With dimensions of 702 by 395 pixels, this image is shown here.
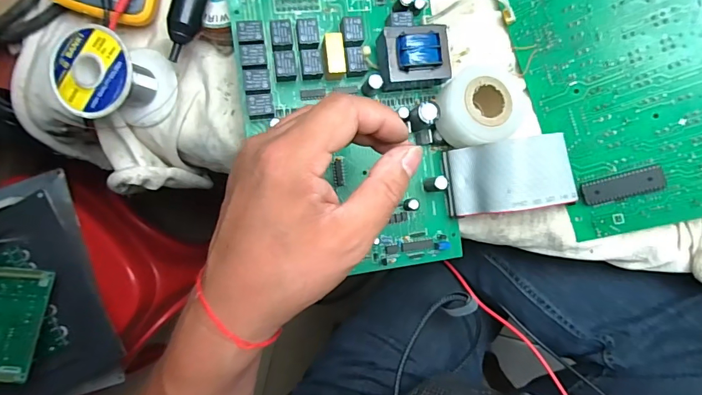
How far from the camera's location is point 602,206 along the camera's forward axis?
12.95 inches

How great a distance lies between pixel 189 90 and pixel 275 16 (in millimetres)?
101

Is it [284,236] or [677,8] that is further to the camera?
[677,8]

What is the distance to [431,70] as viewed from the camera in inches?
12.41

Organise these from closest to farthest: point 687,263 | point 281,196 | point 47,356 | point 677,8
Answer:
point 281,196 → point 677,8 → point 687,263 → point 47,356

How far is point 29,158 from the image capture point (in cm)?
72.2

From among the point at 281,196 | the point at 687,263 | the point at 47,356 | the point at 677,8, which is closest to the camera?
the point at 281,196

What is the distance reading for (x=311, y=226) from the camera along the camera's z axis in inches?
7.77

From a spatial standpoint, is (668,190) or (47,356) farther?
(47,356)

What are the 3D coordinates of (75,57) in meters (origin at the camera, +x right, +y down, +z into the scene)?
(-0.199, -0.101, 0.307)

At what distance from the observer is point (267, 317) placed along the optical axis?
204 mm

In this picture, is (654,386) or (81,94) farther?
(654,386)

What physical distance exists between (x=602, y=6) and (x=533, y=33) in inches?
1.86

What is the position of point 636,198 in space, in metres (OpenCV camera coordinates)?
(0.213, 0.001, 0.317)

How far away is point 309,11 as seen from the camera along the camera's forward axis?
0.329 m

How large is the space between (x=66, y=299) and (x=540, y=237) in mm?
541

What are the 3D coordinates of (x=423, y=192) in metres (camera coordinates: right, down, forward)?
(0.059, -0.004, 0.345)

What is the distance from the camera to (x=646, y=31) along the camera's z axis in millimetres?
296

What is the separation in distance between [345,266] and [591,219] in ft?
0.752

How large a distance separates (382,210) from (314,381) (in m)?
0.337

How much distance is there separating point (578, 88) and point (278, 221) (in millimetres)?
261

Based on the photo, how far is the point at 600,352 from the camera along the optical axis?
39.0cm

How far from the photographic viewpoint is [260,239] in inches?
7.77
